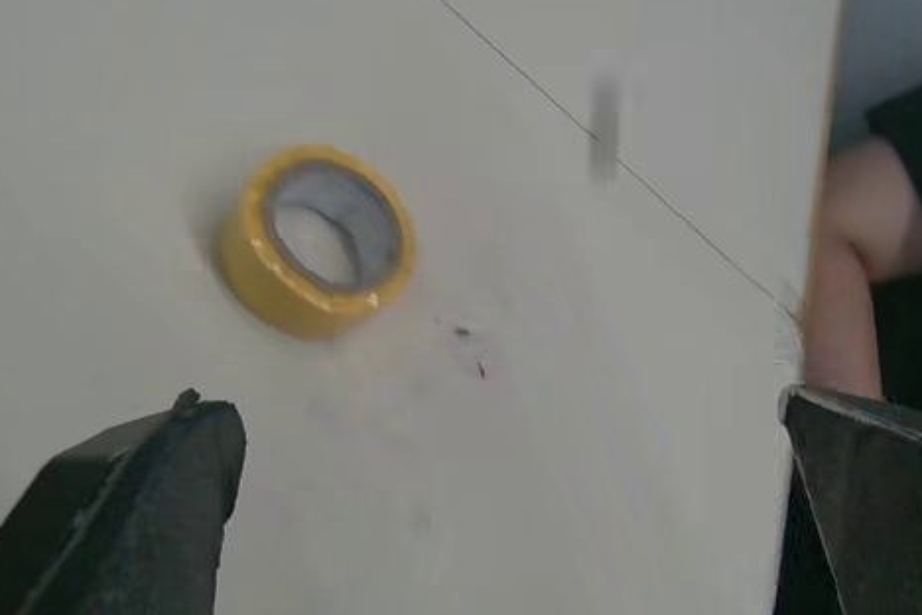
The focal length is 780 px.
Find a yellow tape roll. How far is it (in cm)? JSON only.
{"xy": [318, 241], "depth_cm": 19.5}
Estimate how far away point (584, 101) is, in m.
0.310
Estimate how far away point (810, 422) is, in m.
0.096
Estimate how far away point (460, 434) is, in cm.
21.3
